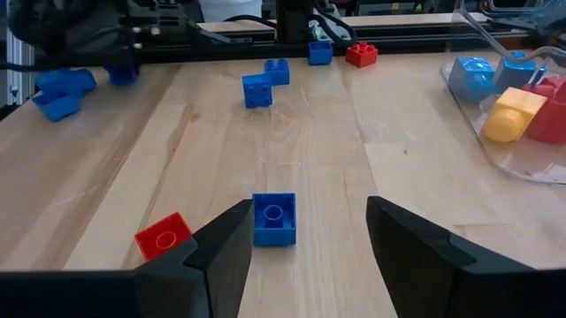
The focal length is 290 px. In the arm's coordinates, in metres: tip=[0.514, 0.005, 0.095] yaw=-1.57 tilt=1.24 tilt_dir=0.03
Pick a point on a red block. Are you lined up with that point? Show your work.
Red block: pixel (165, 234)
Spot straight below the gripper: (312, 315)
Error right in the image ≈ -0.094 m
Error up in the image ≈ 0.043 m
Image right, in the arm's axes = (cos(yaw), sin(yaw)) = (cos(-1.57), sin(-1.57)) = (0.001, -1.000)
Image up, in the arm's axes = (-sin(yaw), cos(yaw)) = (1.000, 0.001)
Move = error right * image right + error up * image up = -0.094 * (0.001, -1.000) + 0.043 * (1.000, 0.001) = (0.043, 0.094) m
Goal = tip + move = (0.514, 0.005) + (0.043, 0.094) = (0.557, 0.099) m
Length of the move = sqrt(0.043^2 + 0.094^2) = 0.103 m
Lined up (within 0.02 m)? 0.103 >= 0.02, so no
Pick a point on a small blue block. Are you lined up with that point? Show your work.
Small blue block: pixel (321, 47)
Spot straight below the gripper: (312, 315)
Error right in the image ≈ 0.039 m
Error up in the image ≈ 0.357 m
Image right, in the arm's axes = (cos(yaw), sin(yaw)) = (cos(-1.57), sin(-1.57)) = (0.001, -1.000)
Image up, in the arm's axes = (-sin(yaw), cos(yaw)) = (1.000, 0.001)
Move = error right * image right + error up * image up = 0.039 * (0.001, -1.000) + 0.357 * (1.000, 0.001) = (0.357, -0.039) m
Goal = tip + move = (0.514, 0.005) + (0.357, -0.039) = (0.871, -0.034) m
Length of the move = sqrt(0.357^2 + (-0.039)^2) = 0.359 m
Lined up (within 0.02 m)? 0.359 >= 0.02, so no
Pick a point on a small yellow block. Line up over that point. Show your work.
Small yellow block: pixel (517, 105)
Spot straight below the gripper: (312, 315)
Error right in the image ≈ 0.202 m
Error up in the image ≈ 0.164 m
Image right, in the arm's axes = (cos(yaw), sin(yaw)) = (cos(-1.57), sin(-1.57)) = (0.001, -1.000)
Image up, in the arm's axes = (-sin(yaw), cos(yaw)) = (1.000, 0.001)
Move = error right * image right + error up * image up = 0.202 * (0.001, -1.000) + 0.164 * (1.000, 0.001) = (0.164, -0.202) m
Goal = tip + move = (0.514, 0.005) + (0.164, -0.202) = (0.678, -0.197) m
Length of the move = sqrt(0.164^2 + (-0.202)^2) = 0.260 m
Lined up already (within 0.02 m)? 0.260 >= 0.02, so no
